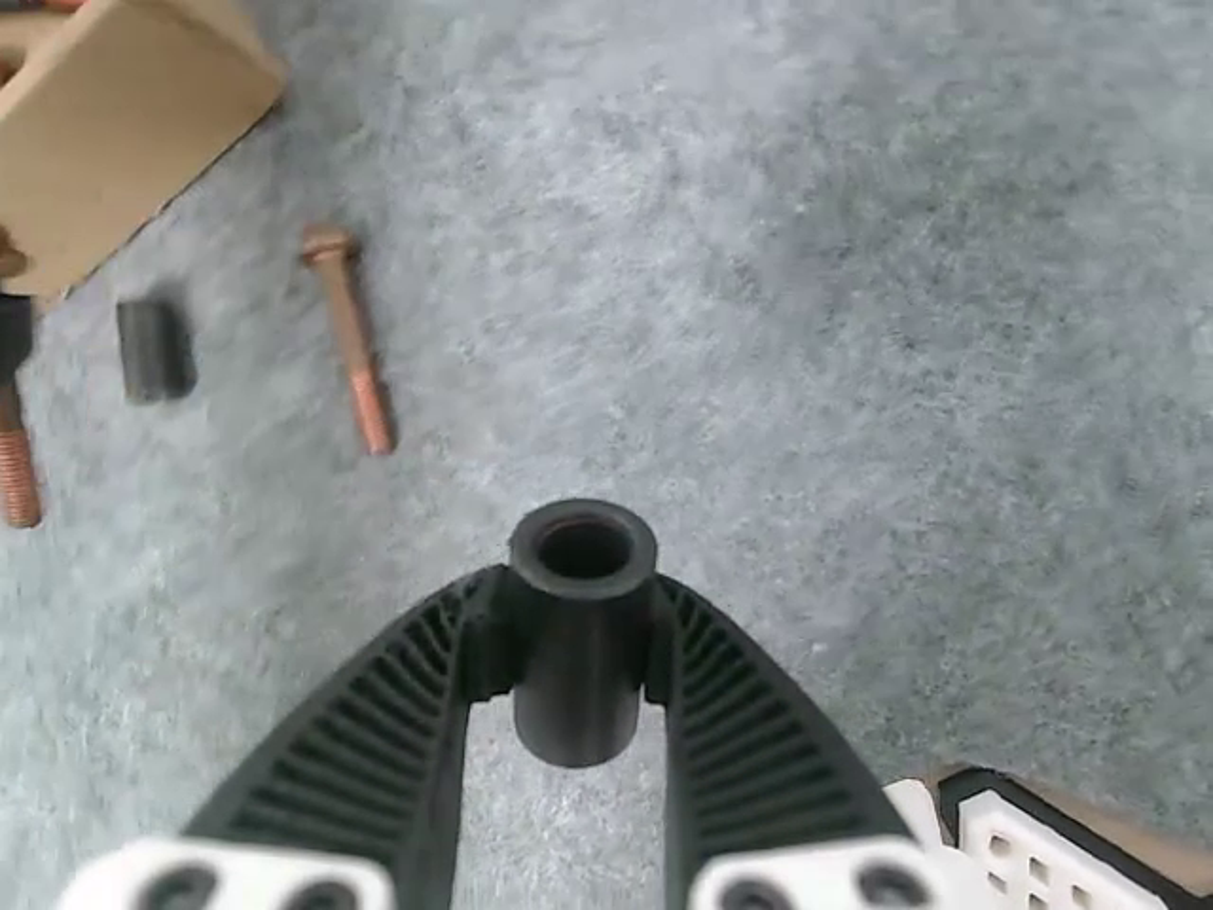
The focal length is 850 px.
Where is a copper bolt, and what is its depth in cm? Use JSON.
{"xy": [330, 245], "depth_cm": 26.6}
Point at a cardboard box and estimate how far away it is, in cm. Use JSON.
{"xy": [133, 93], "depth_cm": 24.9}
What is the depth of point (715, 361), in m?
0.25
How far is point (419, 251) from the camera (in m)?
0.27
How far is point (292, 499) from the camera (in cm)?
28.5
